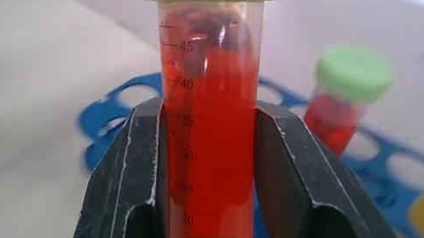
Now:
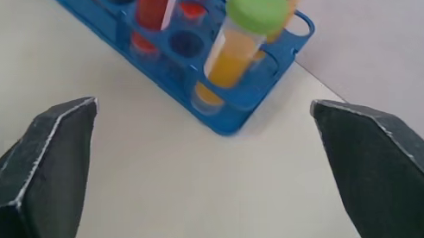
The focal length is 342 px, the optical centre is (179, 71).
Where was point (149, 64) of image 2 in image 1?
out of view
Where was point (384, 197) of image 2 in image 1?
on the gripper
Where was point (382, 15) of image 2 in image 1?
out of view
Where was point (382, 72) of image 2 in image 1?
out of view
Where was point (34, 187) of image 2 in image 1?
on the gripper
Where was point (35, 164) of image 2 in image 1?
on the gripper
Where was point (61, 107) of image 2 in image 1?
on the gripper
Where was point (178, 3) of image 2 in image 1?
hidden
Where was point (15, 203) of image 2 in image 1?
on the gripper
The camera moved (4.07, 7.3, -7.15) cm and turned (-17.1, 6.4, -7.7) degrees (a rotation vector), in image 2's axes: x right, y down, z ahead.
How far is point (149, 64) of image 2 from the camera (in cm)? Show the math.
Same point in image 1: out of view, so can't triangulate
Depth ~ 28.4 cm
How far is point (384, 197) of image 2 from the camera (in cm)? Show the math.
Same point in image 1: it moves with the camera, so can't triangulate
Depth ~ 7.0 cm
